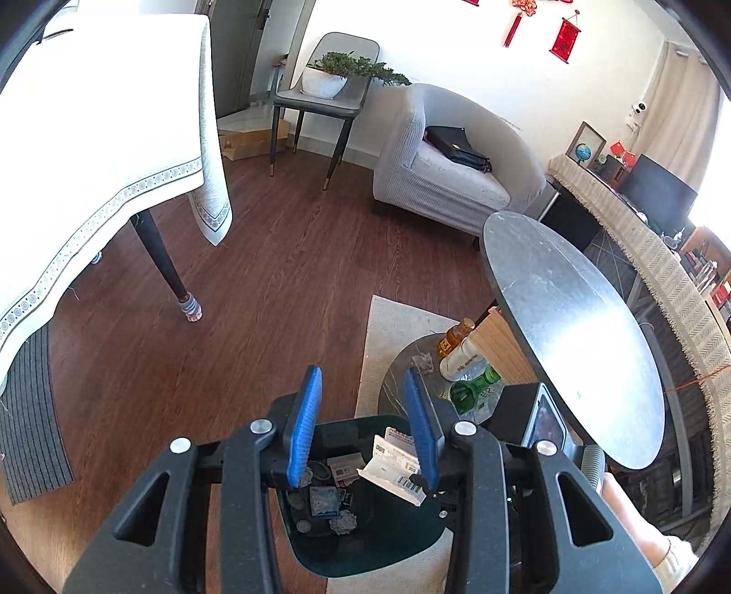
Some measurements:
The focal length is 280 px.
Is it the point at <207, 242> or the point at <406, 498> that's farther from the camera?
the point at <207, 242>
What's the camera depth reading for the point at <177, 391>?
0.550m
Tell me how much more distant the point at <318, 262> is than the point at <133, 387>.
0.464m
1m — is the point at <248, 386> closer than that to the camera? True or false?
true
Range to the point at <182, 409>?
0.529m
